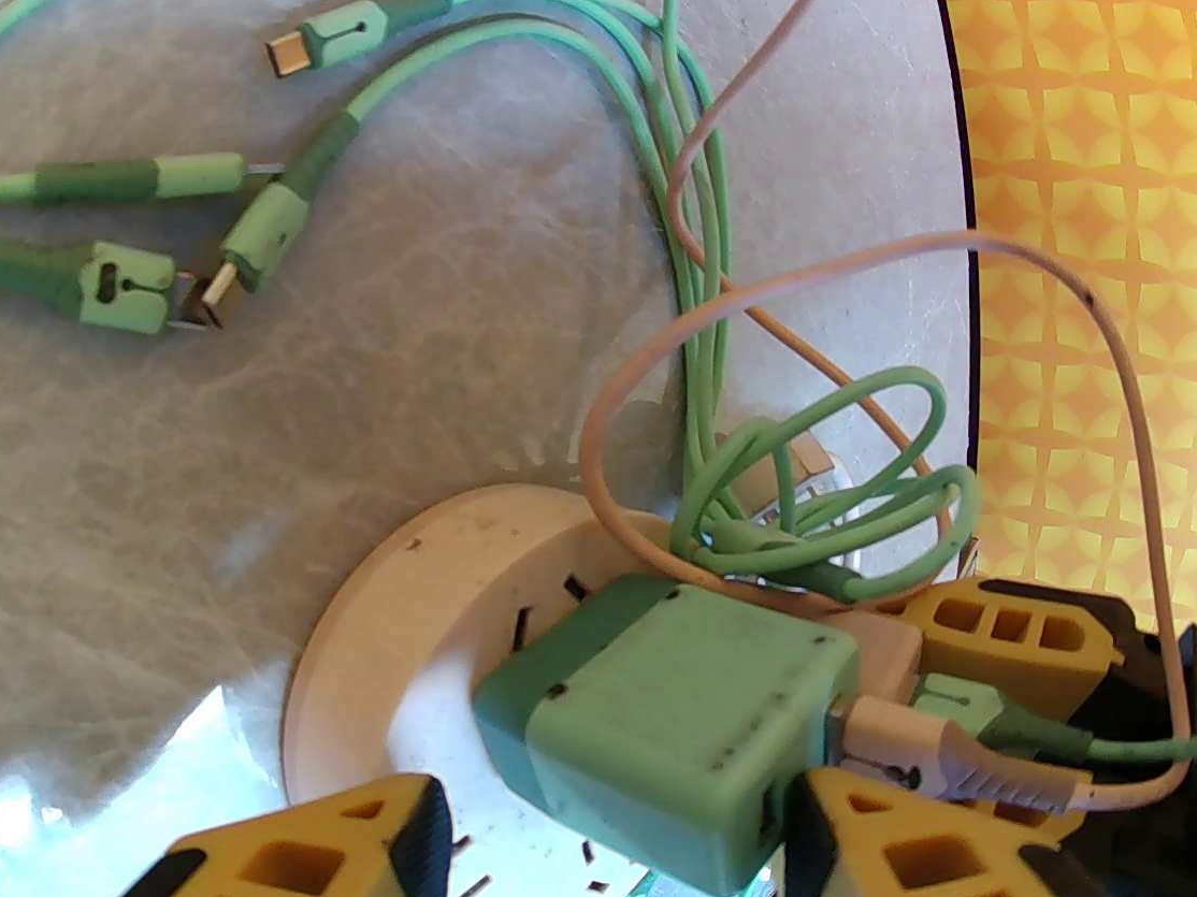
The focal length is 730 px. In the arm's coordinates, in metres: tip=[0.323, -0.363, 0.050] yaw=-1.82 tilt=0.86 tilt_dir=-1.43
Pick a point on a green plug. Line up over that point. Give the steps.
Green plug: at (672, 720)
Where the gripper would land: (551, 768)
Gap right in the picture ≈ 0.009 m
Gap up in the picture ≈ 0.009 m
Picture right, in the arm's axes = (cos(yaw), sin(yaw)) = (cos(-1.82), sin(-1.82)) = (-0.247, -0.969)
Picture up, in the arm's axes = (-sin(yaw), cos(yaw)) = (0.969, -0.247)
Move = gap right × picture right + gap up × picture up = 0.009 × (-0.247, -0.969) + 0.009 × (0.969, -0.247) = (0.006, -0.011) m
Target = tip + move = (0.323, -0.363) + (0.006, -0.011) = (0.329, -0.374) m
Distance to move = √(0.006² + (-0.011)²) = 0.013 m
Lined up to begin with (within 0.02 m)? 0.013 < 0.02, so yes
